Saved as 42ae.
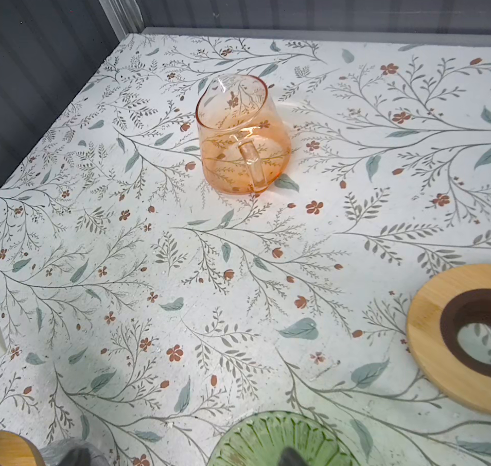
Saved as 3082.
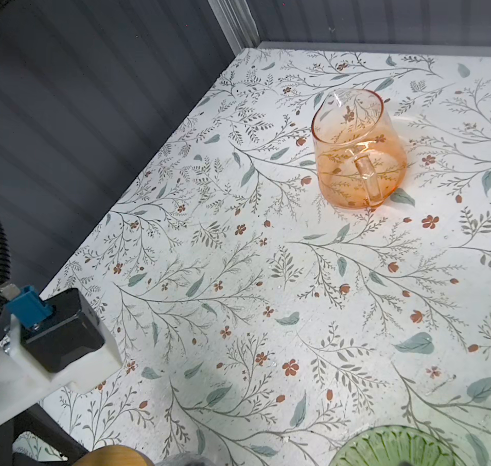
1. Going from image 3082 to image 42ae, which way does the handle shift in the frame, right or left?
Left.
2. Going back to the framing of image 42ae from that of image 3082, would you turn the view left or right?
Right.
